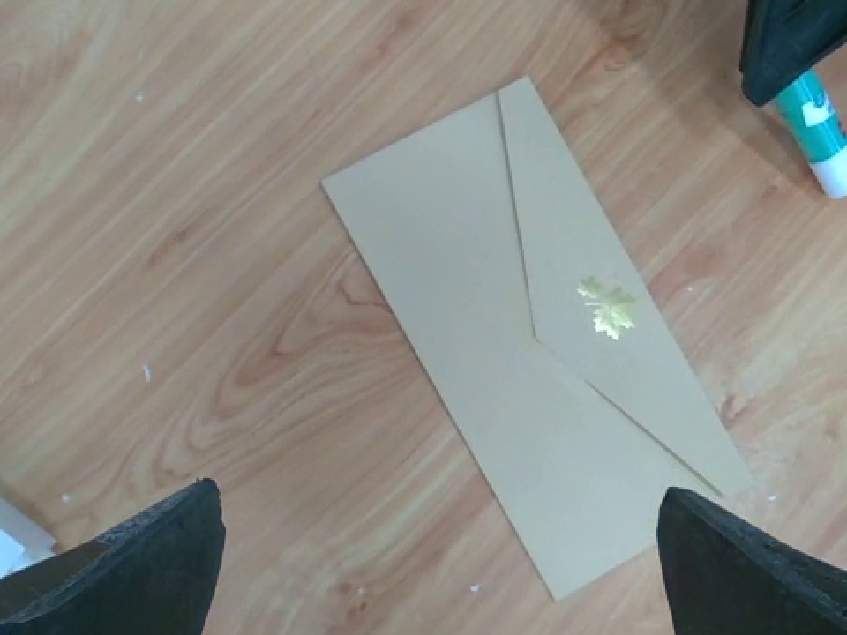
Along the gripper's forward direction, how far do the fingertips have left to the small white cap, in cm? Leave out the unit. Answer: 22.9
Would you need to slide right to line up with the green-and-white glue stick? Write 1 for yes and 0 for no. Answer: 1
Need to know: does aligning with the envelope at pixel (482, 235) require a leftward move of the jaws? Write 1 for yes and 0 for no. Answer: 0
Operator check: the small white cap left or right of TCP? Answer: right
Please tell me the depth of the green-and-white glue stick as seen from the camera. In cm, please. Leave out the unit. Answer: 33.8
Along the gripper's forward direction, how far do the fingertips have left to the envelope, in cm? Leave out the unit. Answer: 20.6
